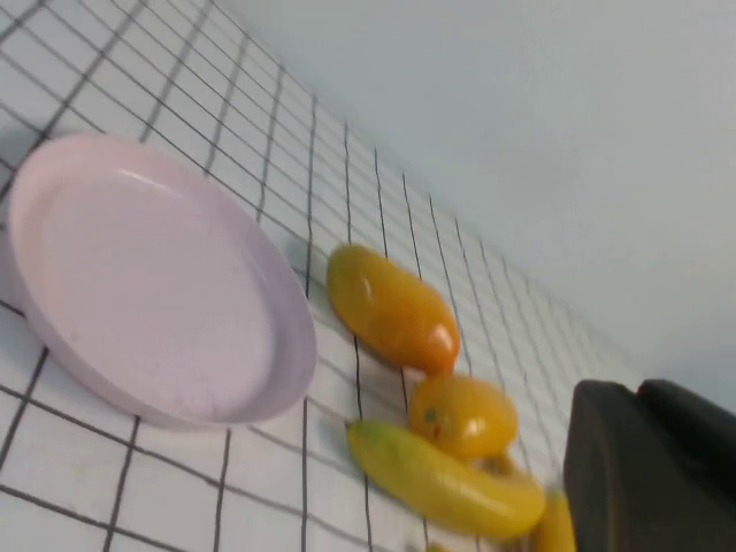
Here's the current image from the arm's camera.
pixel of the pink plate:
(150, 289)
